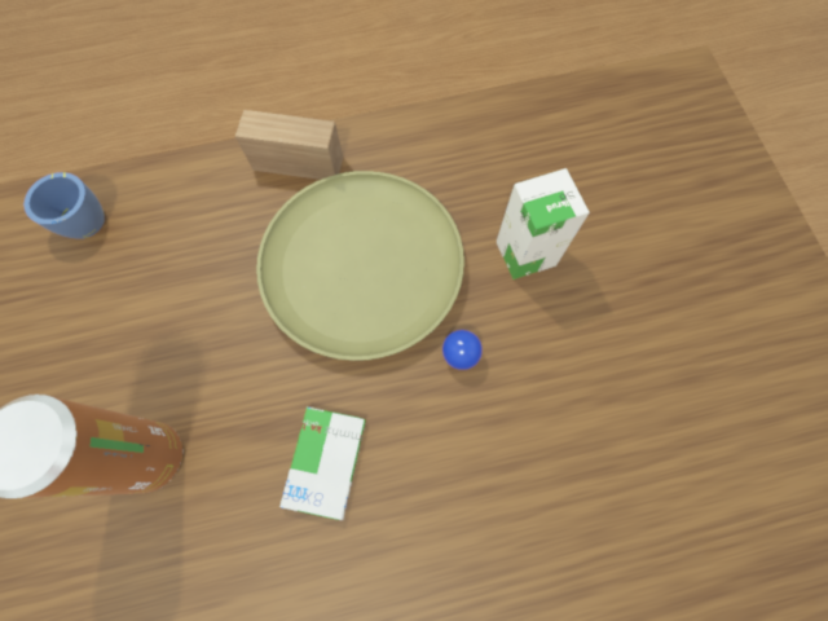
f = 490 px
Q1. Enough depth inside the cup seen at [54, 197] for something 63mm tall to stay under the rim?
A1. Nope.

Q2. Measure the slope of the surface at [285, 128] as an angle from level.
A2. Roughly 0°.

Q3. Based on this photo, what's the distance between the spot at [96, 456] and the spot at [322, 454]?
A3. Roughly 148mm.

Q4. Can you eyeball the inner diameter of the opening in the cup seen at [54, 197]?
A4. Roughly 42mm.

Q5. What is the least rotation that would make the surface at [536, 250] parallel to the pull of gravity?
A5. Roughly 0°.

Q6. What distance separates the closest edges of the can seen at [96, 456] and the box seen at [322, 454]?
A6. Roughly 85mm.

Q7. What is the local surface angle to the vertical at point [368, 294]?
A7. Roughly 90°.

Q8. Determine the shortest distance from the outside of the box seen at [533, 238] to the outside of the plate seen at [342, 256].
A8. Roughly 34mm.

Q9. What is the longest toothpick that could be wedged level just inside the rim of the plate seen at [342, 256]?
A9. Roughly 170mm.

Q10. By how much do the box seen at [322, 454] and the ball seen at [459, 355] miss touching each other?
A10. Roughly 78mm.

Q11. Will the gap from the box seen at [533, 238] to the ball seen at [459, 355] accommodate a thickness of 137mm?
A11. Nope.

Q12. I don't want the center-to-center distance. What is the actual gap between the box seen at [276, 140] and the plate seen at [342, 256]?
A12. Roughly 5mm.

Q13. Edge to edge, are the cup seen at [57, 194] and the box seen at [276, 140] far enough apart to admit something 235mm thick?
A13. Nope.

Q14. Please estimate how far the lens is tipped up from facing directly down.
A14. Roughly 19°.

